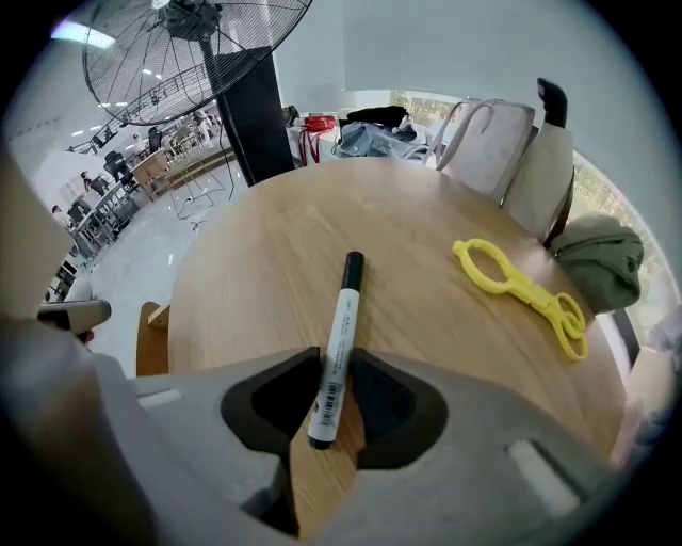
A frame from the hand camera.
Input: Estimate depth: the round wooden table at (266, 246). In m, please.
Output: 0.172
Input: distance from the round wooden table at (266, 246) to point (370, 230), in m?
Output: 0.117
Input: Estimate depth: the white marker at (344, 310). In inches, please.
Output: 4.4
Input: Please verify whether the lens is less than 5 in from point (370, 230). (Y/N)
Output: N
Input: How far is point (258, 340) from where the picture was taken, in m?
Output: 0.112
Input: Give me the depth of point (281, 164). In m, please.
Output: 1.096
